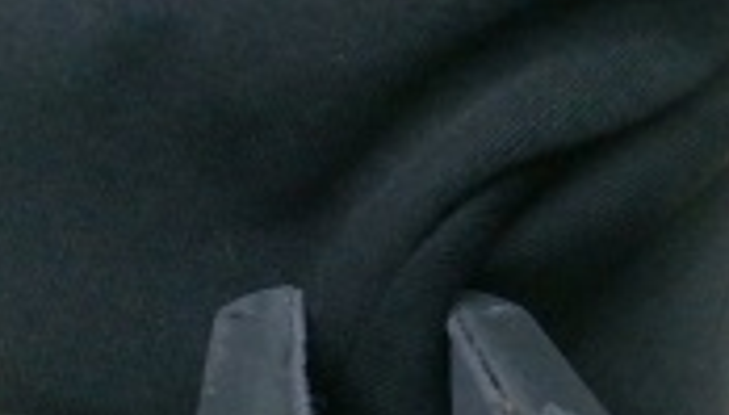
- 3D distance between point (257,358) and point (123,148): 5 centimeters
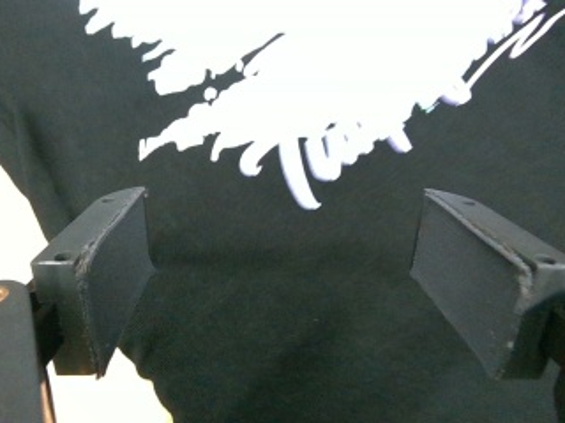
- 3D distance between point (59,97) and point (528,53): 22 centimeters
